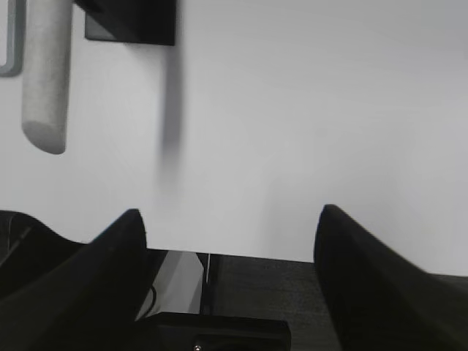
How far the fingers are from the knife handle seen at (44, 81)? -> approx. 12.3 cm
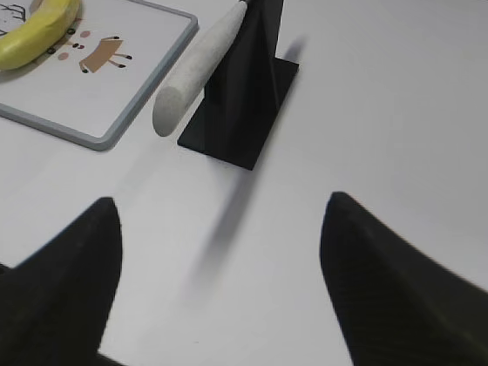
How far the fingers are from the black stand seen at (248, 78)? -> approx. 27.5 cm
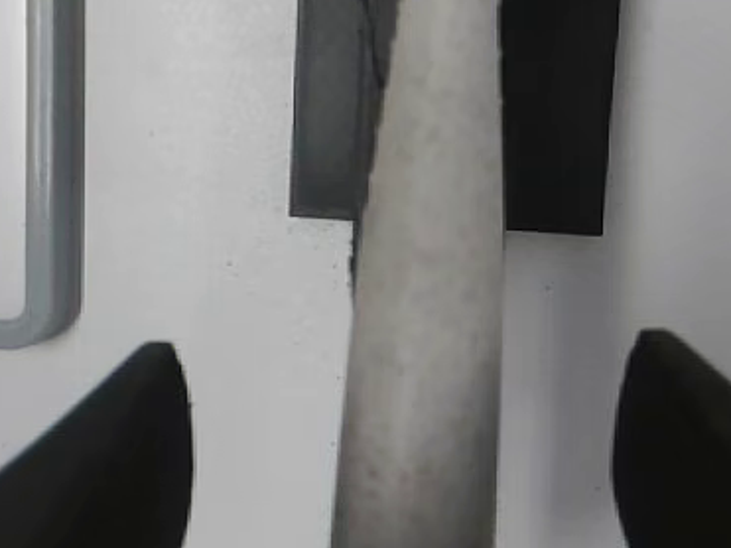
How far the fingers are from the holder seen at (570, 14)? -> approx. 13.8 cm
